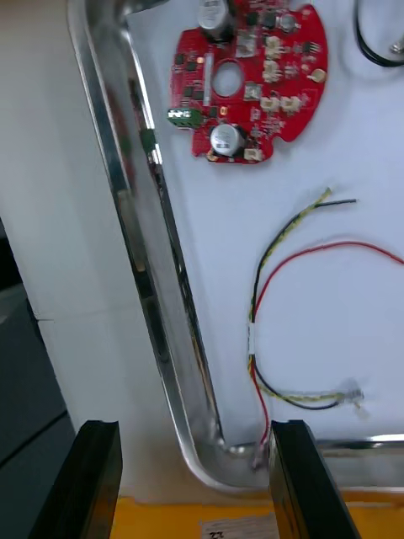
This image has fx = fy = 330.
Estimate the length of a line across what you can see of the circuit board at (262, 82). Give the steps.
True size ≈ 8.7 cm
Edge pixels: (172, 76), (324, 87)
Size in the image = √((324 - 172)² + (87 - 76)²) = 152 px
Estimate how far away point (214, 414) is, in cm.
24.1
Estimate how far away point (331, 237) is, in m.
0.20
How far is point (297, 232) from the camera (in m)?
0.20
